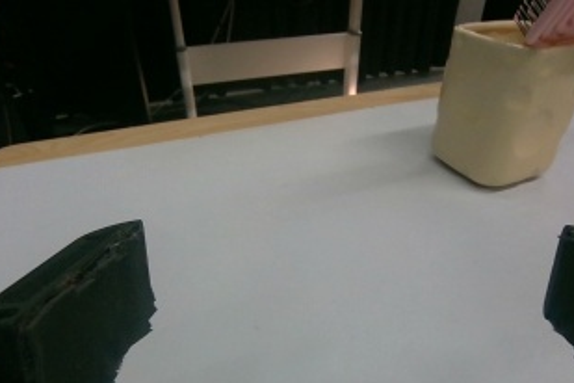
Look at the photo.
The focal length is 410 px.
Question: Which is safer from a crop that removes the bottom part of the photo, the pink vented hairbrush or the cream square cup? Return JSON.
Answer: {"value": "the pink vented hairbrush"}

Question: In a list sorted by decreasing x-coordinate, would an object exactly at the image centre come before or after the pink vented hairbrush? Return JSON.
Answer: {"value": "after"}

